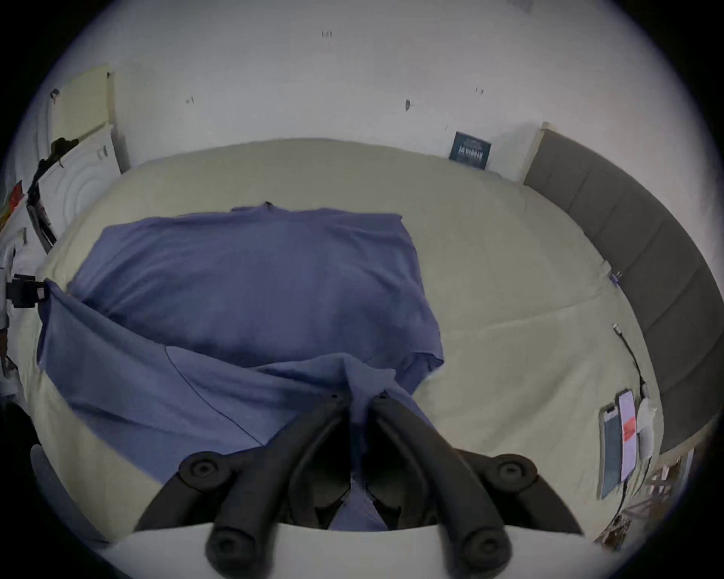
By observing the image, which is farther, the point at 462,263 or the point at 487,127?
the point at 487,127

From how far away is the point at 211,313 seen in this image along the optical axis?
16.6cm

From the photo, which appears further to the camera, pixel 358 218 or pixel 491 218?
pixel 491 218

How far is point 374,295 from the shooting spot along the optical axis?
0.620 ft

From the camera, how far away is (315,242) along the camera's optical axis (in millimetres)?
223

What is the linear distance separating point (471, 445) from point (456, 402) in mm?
41

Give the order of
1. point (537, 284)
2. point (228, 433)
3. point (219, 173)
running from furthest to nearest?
point (219, 173) → point (537, 284) → point (228, 433)

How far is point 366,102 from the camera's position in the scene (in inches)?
23.89

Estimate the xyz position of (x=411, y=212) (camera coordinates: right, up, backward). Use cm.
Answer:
(7.8, 12.3, -32.1)

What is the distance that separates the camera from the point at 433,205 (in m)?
0.352

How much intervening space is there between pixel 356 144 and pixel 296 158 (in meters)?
0.306

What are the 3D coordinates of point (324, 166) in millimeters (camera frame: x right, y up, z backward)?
(-86, 286, -439)

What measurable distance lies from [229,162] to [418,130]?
698 millimetres

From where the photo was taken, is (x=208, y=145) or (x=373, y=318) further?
(x=208, y=145)

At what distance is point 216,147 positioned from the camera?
68.3 centimetres

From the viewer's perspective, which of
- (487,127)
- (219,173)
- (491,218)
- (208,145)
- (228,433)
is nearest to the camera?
(228,433)

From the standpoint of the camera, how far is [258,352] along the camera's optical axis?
152mm

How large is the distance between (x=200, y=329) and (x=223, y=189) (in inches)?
12.57

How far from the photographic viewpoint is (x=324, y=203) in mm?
312

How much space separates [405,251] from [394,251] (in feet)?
0.042

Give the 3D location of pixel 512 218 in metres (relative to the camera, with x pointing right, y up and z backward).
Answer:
(0.326, 0.155, -0.376)

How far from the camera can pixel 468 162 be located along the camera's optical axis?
749mm

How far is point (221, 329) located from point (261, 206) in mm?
186
